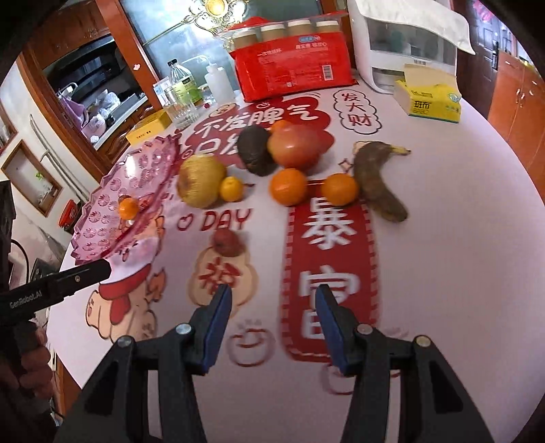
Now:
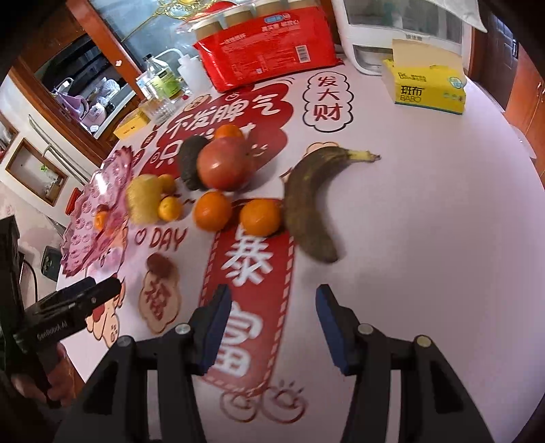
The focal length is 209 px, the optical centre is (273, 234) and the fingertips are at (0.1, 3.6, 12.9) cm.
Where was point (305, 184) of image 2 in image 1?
[372, 163]
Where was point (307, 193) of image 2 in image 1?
[375, 169]
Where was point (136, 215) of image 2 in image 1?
[194, 191]
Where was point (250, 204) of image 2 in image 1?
[329, 179]
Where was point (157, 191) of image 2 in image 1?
[220, 169]
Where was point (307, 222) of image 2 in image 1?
[382, 189]
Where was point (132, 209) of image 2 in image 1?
[193, 183]
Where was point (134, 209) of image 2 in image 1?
[195, 183]
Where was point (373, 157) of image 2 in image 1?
[406, 151]
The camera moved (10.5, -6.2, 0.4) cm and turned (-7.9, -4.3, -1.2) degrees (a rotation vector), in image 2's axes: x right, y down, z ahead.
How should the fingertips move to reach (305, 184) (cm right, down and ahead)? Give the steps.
Match in image 1: (372, 163)
Lens distortion: too large to triangulate
Estimated depth ≈ 19.1 cm
Right of the camera ≈ 3.0 cm
Down from the camera ≈ -4.7 cm
From the fingertips = (right, down, depth) − fingertips = (3.0, -4.7, 19.1) − (0.1, 3.6, 12.9) = (2.9, -8.3, 6.2) cm
Between the fingers? no
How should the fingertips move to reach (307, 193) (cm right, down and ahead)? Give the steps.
Match in image 1: (375, 169)
Lens distortion: too large to triangulate
Estimated depth ≈ 18.8 cm
Right of the camera = (x − centre x) × depth ÷ focal length = (307 − 273) × 18.8 ÷ 209 = 3.1 cm
Down from the camera = (y − centre y) × depth ÷ focal length = (193 − 234) × 18.8 ÷ 209 = -3.7 cm
From the fingertips = (right, down, depth) − fingertips = (3.1, -3.7, 18.8) − (0.1, 3.6, 12.9) = (3.0, -7.3, 5.9) cm
Between the fingers? no
